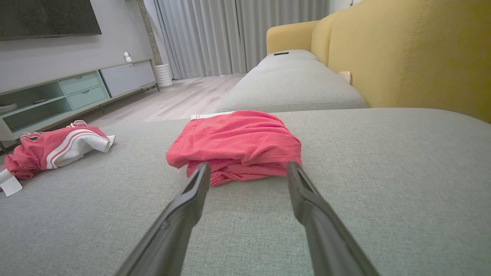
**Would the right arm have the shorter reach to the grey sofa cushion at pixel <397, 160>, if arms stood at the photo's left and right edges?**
yes

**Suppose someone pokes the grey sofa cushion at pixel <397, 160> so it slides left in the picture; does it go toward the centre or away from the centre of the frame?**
toward the centre

